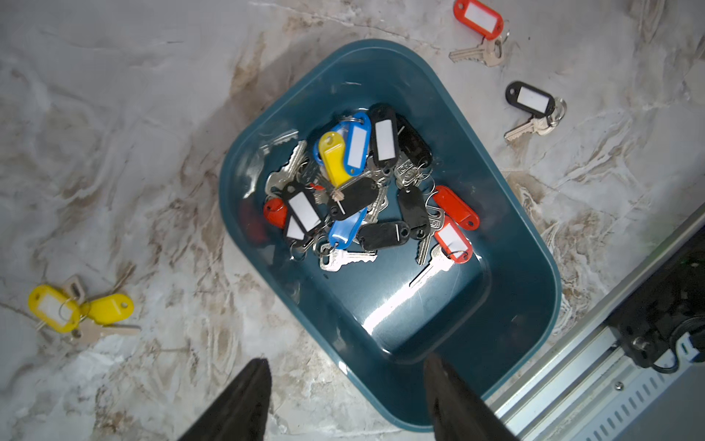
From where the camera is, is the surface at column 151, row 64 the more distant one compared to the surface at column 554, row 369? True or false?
False

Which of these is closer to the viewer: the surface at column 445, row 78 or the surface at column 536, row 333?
surface at column 536, row 333

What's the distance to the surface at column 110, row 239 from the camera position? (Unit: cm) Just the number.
20.7

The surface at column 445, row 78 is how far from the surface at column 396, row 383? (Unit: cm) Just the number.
25.9

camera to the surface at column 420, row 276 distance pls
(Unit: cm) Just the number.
23.7

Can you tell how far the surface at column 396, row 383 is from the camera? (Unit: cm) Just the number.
21.4

